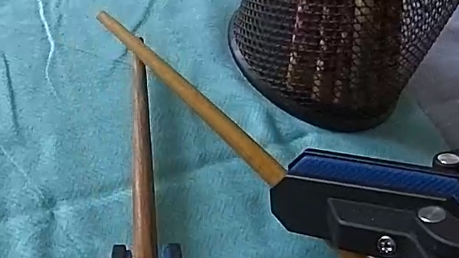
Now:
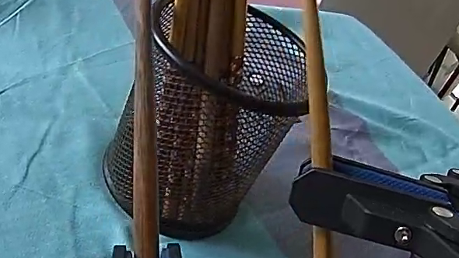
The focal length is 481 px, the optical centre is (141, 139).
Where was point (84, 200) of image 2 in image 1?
[207, 78]
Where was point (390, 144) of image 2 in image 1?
out of view
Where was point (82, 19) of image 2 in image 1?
out of view
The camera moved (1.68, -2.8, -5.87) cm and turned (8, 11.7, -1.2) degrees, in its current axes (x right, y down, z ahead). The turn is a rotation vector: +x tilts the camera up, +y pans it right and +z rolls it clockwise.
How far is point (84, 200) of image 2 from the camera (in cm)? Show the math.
Same point in image 1: (207, 78)
Lens distortion: small
Without the rotation = (207, 78) rotated by (-8, -11.7, 1.2) degrees = (109, 146)
Shift in y = 146 - 200 = -54 px
Pixels from centre = 146 - 139 = 7 px
Depth = (focal length * move down - pixels from centre * move ahead) / shift = (481 * (-2.8) - 7 * (-5.87)) / (-54) = (-1346.8 - (-41.09)) / (-54) = -1305.71 / (-54) = 24.2 cm
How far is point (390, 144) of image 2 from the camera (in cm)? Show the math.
Same point in image 1: out of view, so can't triangulate
Depth by eye ≈ 37.1 cm
